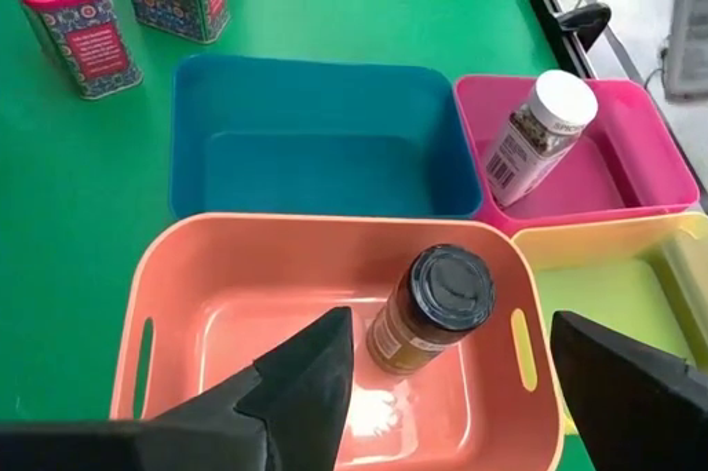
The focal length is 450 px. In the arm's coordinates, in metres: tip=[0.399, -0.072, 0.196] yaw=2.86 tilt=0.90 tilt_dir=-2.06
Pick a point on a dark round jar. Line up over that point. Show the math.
Dark round jar: pixel (430, 306)
Going straight down, the gripper lands at: (350, 431)
Offset right in the image ≈ 0.020 m
Offset up in the image ≈ 0.041 m
Image right, in the arm's axes = (cos(yaw), sin(yaw)) = (cos(2.86), sin(2.86)) = (-0.961, 0.278)
Image up, in the arm's axes = (-sin(yaw), cos(yaw)) = (-0.278, -0.961)
Move = offset right × image right + offset up × image up = 0.020 × (-0.961, 0.278) + 0.041 × (-0.278, -0.961) = (-0.031, -0.034) m
New position = tip + move = (0.399, -0.072) + (-0.031, -0.034) = (0.368, -0.106) m
Length of the move = √((-0.031)² + (-0.034)²) = 0.046 m
Lined up to begin with (within 0.02 m)? 0.046 ≥ 0.02, so no
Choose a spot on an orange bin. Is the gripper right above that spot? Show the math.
Orange bin: pixel (175, 317)
Going straight down, the gripper lands at: (350, 431)
Offset right in the image ≈ -0.104 m
Offset up in the image ≈ 0.049 m
Image right, in the arm's axes = (cos(yaw), sin(yaw)) = (cos(2.86), sin(2.86)) = (-0.961, 0.278)
Image up, in the arm's axes = (-sin(yaw), cos(yaw)) = (-0.278, -0.961)
Move = offset right × image right + offset up × image up = -0.104 × (-0.961, 0.278) + 0.049 × (-0.278, -0.961) = (0.086, -0.076) m
New position = tip + move = (0.399, -0.072) + (0.086, -0.076) = (0.485, -0.148) m
Length of the move = √(0.086² + (-0.076)²) = 0.115 m
Lined up (within 0.02 m)? 0.115 ≥ 0.02, so no
